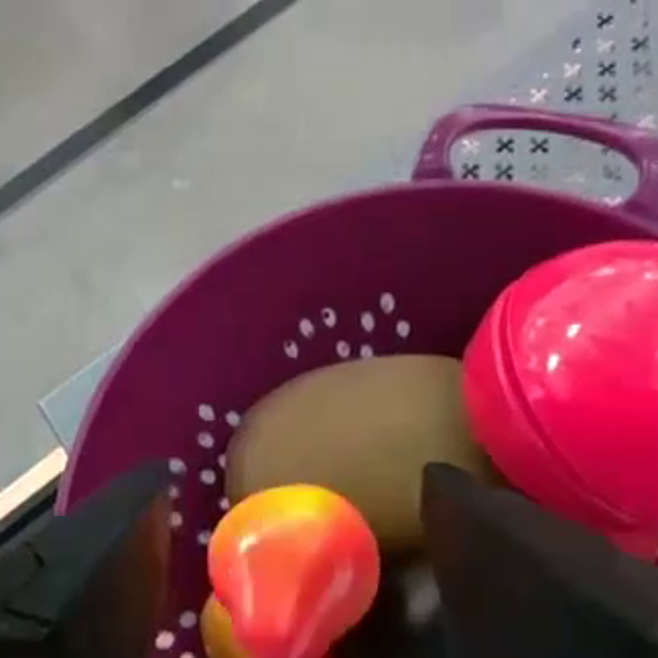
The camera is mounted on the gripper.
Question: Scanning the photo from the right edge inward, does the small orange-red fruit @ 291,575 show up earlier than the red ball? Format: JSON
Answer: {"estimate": "no"}

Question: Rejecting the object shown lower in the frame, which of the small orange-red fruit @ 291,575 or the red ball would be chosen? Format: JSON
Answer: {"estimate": "the red ball"}

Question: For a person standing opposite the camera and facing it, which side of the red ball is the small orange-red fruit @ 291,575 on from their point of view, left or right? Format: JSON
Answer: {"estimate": "right"}

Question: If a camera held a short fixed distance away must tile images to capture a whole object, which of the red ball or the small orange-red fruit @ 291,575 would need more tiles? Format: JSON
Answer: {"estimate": "the red ball"}

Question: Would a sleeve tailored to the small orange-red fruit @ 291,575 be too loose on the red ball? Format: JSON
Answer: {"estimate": "no"}

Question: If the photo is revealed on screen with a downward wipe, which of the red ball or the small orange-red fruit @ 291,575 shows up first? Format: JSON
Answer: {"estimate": "the red ball"}

